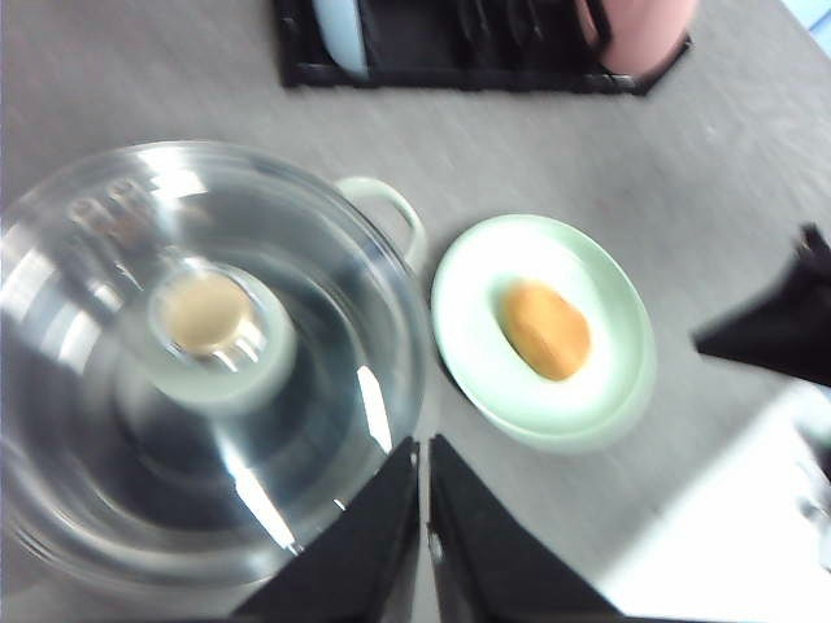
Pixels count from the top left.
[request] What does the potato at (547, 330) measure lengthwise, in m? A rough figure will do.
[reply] 0.09 m
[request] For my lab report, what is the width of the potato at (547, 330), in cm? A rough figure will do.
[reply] 6 cm
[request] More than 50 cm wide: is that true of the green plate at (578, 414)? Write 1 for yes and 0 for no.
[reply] 0
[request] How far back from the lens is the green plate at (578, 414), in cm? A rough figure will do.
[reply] 52 cm
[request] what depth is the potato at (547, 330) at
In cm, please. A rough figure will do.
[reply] 49 cm
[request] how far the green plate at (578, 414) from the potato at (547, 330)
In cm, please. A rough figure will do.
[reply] 8 cm
